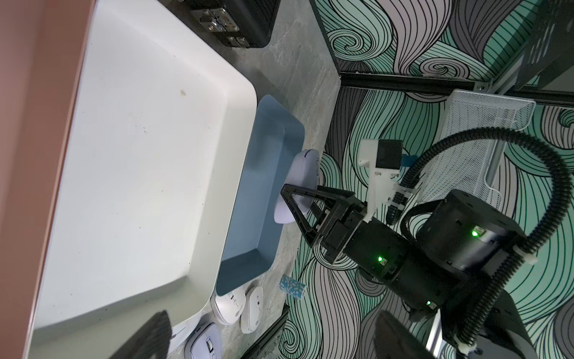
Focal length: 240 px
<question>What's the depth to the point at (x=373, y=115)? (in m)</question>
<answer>The point at (x=373, y=115) sits about 0.762 m away.</answer>
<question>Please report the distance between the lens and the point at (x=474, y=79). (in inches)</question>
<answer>26.0 in or so.</answer>
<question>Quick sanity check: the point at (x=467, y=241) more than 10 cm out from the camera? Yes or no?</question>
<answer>yes</answer>
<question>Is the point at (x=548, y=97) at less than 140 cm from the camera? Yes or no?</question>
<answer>yes</answer>
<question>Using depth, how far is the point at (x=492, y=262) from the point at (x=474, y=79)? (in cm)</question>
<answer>The distance is about 60.8 cm.</answer>
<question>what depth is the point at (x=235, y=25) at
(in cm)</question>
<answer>I'd estimate 22.4 cm.</answer>
